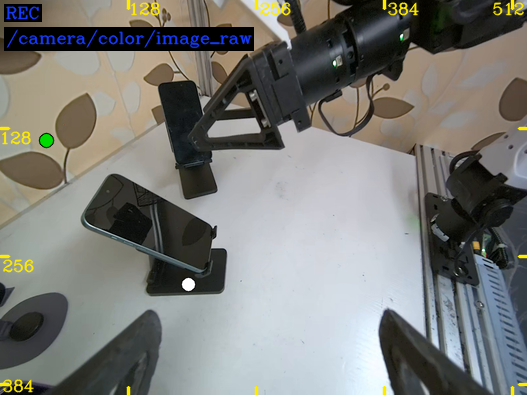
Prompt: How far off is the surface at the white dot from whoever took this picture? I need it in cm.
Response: 34.3

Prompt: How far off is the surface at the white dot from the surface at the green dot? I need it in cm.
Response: 40.6

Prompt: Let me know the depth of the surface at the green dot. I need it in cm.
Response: 45.3

